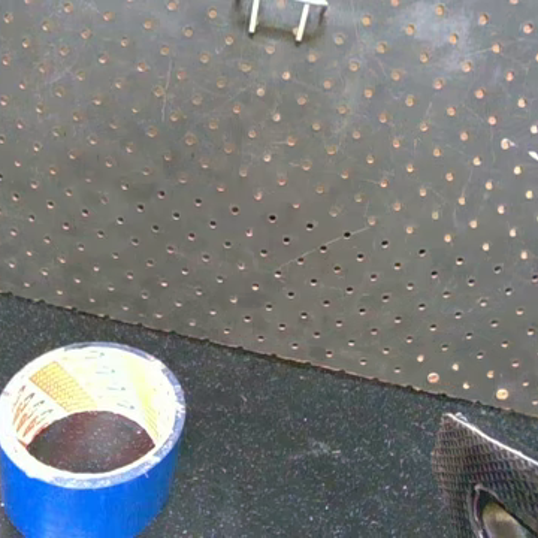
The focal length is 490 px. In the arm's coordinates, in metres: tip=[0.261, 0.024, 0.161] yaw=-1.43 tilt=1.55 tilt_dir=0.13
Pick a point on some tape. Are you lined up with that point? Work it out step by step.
Tape: at (90, 440)
Spot straight below the gripper: below the image
Offset right in the image ≈ -0.045 m
Offset up in the image ≈ 0.122 m
Image right, in the arm's axes = (cos(yaw), sin(yaw)) = (cos(-1.43), sin(-1.43)) = (0.140, -0.990)
Image up, in the arm's axes = (-sin(yaw), cos(yaw)) = (0.990, 0.140)
Move = offset right × image right + offset up × image up = -0.045 × (0.140, -0.990) + 0.122 × (0.990, 0.140) = (0.114, 0.062) m
Goal = tip + move = (0.261, 0.024) + (0.114, 0.062) = (0.375, 0.086) m
Distance to move = √(0.114² + 0.062²) = 0.130 m
Lined up (within 0.02 m)? 0.130 ≥ 0.02, so no
